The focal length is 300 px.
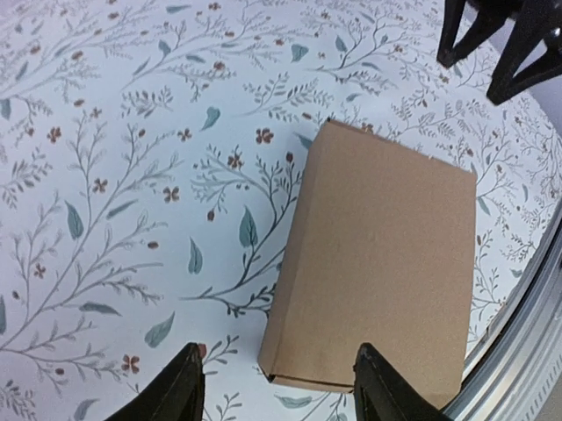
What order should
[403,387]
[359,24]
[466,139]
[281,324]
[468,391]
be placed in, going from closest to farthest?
1. [403,387]
2. [281,324]
3. [468,391]
4. [466,139]
5. [359,24]

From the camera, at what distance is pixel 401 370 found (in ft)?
0.520

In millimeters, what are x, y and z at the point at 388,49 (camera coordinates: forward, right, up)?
(335, 143, 203)

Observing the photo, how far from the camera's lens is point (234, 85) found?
0.267m

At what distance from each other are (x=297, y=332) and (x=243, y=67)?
24.6 centimetres

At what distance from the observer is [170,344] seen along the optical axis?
18.7 centimetres

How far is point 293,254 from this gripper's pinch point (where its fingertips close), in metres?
0.100

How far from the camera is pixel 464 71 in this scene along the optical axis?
1.190 feet

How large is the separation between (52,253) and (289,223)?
7.62 inches

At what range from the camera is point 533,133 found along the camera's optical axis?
0.363 metres

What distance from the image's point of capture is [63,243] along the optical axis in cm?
19.2

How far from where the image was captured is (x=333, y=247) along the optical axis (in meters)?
0.178

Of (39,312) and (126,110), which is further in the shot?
(126,110)

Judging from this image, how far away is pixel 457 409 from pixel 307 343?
201mm

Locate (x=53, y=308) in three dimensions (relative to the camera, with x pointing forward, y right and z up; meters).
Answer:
(0.175, -0.172, -0.078)

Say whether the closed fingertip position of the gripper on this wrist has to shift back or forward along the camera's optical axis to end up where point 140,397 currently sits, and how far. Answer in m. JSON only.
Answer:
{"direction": "back", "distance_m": 0.034}

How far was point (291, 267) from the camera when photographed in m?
0.187

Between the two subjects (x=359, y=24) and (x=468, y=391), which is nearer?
(x=468, y=391)

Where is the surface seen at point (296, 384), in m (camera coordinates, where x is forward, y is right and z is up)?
(0.152, 0.010, -0.104)

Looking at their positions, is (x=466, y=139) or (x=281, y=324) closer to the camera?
(x=281, y=324)

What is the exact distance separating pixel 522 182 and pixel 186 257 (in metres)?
0.420

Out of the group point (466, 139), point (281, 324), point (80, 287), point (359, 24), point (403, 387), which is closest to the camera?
point (403, 387)

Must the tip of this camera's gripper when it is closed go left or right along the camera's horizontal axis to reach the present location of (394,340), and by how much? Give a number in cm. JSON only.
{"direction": "right", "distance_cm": 7.2}

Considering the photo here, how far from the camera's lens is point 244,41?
0.290m

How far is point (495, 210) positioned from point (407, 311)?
0.212 meters

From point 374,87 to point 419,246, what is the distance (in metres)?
0.197

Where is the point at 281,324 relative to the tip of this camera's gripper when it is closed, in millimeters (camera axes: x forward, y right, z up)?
(70, 1, -16)
